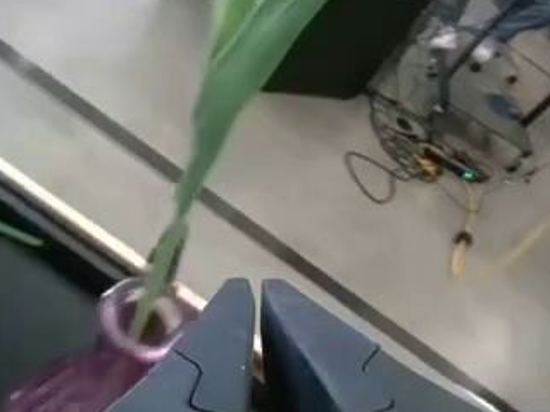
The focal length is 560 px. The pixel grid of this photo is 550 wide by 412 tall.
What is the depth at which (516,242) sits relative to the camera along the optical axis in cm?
250.4

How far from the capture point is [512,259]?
239.0 centimetres

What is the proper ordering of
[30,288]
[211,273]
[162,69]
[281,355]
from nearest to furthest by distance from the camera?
[281,355]
[30,288]
[211,273]
[162,69]

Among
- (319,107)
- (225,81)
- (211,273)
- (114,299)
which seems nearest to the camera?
(225,81)

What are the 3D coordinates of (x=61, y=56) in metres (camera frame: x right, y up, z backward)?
(-0.713, 0.500, -1.805)

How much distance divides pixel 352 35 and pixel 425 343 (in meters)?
1.182

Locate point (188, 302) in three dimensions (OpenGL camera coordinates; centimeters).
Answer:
(-3.6, -3.9, -22.6)

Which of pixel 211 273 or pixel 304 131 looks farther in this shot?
pixel 304 131

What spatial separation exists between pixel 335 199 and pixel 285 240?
0.357 metres

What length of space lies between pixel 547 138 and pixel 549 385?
1.776 meters

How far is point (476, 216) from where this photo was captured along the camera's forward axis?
247.5 centimetres

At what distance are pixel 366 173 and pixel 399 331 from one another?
72.5 cm

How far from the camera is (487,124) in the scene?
9.297 ft

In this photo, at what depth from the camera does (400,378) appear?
0.226ft

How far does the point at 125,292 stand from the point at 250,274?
1426 millimetres

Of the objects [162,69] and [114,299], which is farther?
[162,69]

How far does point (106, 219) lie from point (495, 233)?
1.689m

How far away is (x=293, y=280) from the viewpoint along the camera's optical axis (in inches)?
66.29

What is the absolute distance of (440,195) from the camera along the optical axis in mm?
2437

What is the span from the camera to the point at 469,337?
1921 mm

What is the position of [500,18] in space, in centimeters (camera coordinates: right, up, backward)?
(107.6, 90.6, -283.4)

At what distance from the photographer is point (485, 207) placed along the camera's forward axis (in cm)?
256.3

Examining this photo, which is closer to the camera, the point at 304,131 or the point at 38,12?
the point at 38,12
